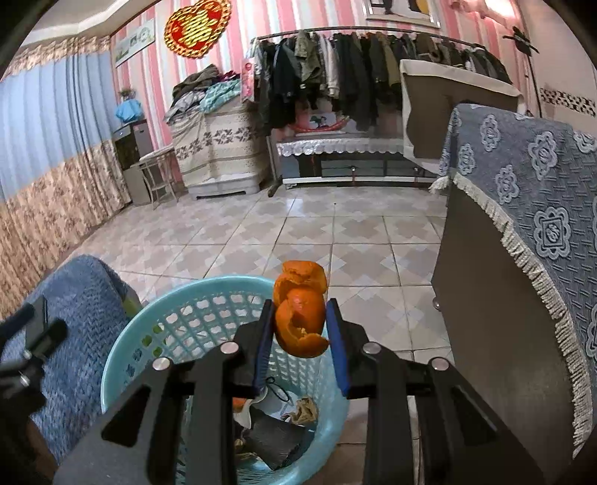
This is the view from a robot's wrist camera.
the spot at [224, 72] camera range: 5.5 feet.
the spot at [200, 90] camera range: 4.8 feet.
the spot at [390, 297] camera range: 2.7 feet.
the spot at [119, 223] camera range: 6.4 feet.
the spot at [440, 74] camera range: 3.1 feet.
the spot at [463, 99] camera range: 3.3 feet.
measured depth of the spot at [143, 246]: 4.7 feet.
